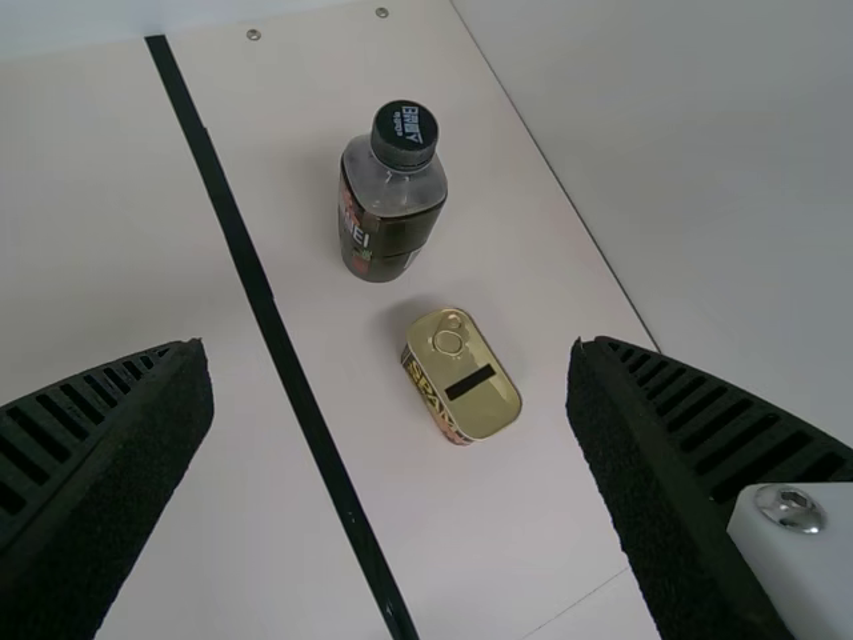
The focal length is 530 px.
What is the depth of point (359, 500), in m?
0.386
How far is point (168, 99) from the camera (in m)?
0.472
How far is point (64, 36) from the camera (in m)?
0.459
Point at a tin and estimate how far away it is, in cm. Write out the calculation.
Pixel: (463, 376)
Endpoints: (419, 317), (495, 434)
Apparent span = √((495 − 419)² + (434 − 317)²) = 140 px
Real span ≈ 10.2 cm
Depth = focal length × real span / apparent span = 530 × 10.2 / 140 = 38.6 cm
